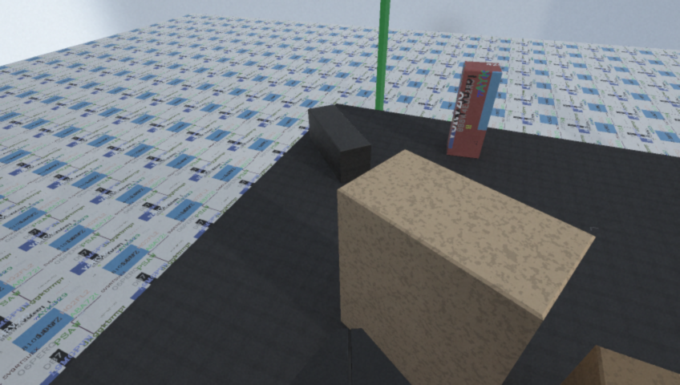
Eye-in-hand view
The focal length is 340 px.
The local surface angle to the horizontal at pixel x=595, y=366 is 88°.
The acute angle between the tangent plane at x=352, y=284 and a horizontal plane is 90°.
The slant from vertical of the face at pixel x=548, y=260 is 90°.
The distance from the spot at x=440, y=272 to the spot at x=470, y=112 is 22 cm.
